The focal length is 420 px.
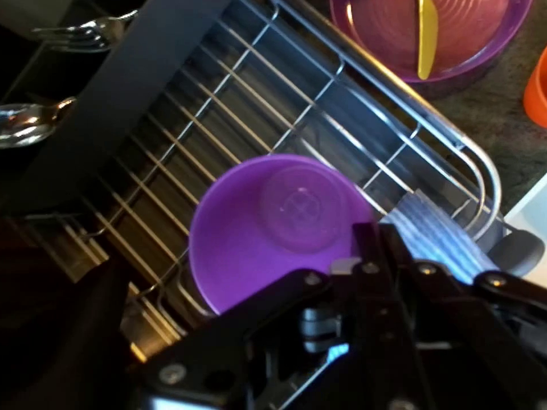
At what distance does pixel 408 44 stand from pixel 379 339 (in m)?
0.385

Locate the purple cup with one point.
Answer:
(271, 228)

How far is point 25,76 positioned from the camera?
0.354 metres

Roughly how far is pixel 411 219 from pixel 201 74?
258mm

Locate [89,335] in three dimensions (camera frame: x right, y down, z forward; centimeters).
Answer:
(-13.9, 9.9, 32.6)

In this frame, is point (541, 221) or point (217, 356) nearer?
point (217, 356)

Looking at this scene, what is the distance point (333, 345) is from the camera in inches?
4.91

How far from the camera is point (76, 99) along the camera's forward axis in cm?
34.4

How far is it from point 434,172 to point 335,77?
0.126m

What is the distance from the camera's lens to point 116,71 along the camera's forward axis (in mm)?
352

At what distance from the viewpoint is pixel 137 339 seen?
1.283 ft

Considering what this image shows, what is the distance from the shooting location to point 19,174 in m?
0.360

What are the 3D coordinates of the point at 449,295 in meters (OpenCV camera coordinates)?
(0.046, 0.023, 0.106)

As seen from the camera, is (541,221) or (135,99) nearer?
(135,99)

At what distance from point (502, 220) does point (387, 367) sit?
292mm

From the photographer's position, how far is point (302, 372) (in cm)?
11.7

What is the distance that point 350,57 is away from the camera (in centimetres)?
32.8

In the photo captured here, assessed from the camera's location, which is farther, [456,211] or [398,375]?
[456,211]
